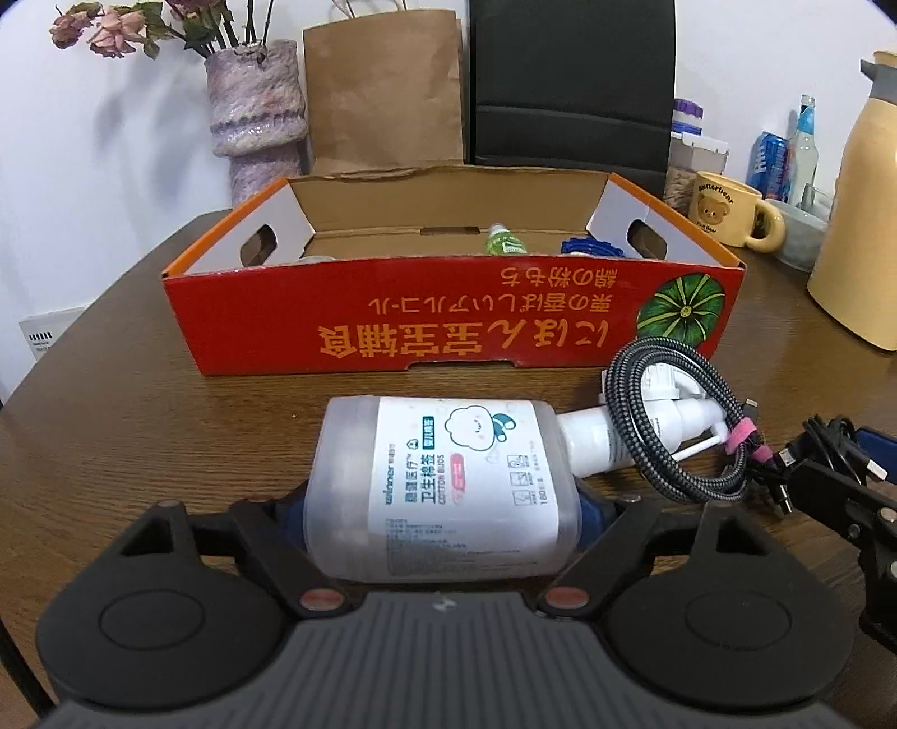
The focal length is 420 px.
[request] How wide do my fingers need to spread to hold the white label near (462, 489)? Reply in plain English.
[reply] I'd put it at 5 centimetres.
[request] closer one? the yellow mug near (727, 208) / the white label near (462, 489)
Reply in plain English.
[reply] That's the white label.
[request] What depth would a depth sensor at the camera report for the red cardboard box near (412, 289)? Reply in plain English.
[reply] 19 centimetres, roughly.
